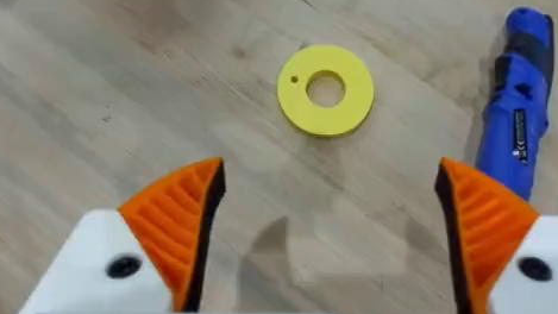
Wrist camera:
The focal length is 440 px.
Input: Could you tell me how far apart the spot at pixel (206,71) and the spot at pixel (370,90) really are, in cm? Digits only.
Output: 15.6
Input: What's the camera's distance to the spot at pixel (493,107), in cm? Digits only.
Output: 37.7
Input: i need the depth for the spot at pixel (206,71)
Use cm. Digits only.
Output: 42.0
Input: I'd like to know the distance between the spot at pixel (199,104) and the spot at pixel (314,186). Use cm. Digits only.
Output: 13.2
